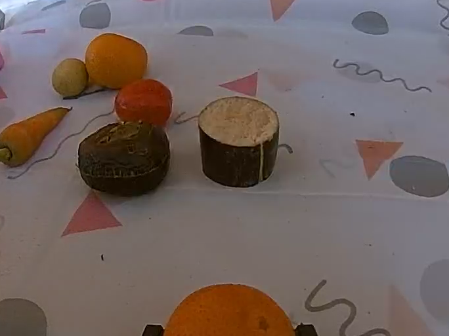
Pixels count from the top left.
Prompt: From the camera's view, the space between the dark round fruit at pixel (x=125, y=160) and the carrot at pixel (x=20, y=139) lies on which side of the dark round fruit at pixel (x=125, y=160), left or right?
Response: Left

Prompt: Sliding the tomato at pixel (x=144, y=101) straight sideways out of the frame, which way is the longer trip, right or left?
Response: Right

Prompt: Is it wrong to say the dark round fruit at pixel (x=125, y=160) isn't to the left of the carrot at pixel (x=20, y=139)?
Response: No

